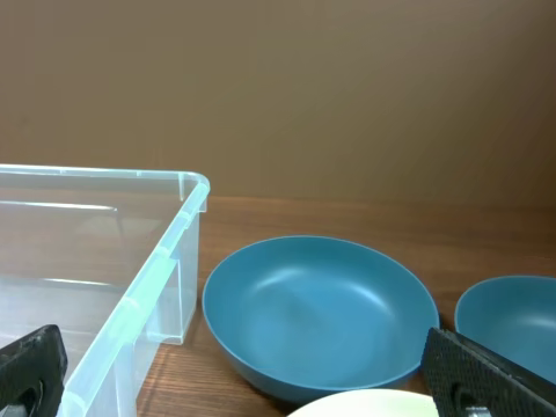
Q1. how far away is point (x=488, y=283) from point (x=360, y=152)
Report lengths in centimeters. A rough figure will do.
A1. 29 cm

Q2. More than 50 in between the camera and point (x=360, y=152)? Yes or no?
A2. No

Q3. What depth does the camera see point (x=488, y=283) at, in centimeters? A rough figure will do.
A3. 36 cm

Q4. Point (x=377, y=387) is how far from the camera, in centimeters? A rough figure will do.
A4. 26 cm

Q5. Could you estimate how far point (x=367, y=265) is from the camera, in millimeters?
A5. 401 mm

